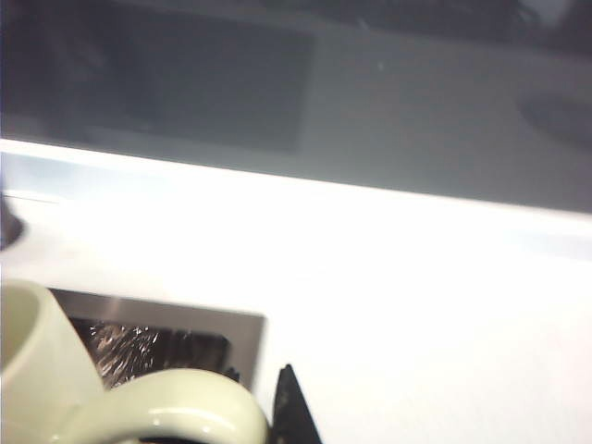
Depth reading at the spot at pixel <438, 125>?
approximately 13.9 inches
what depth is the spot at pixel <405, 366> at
approximately 12.9 inches
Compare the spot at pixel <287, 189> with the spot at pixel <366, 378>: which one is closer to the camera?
the spot at pixel <366, 378>
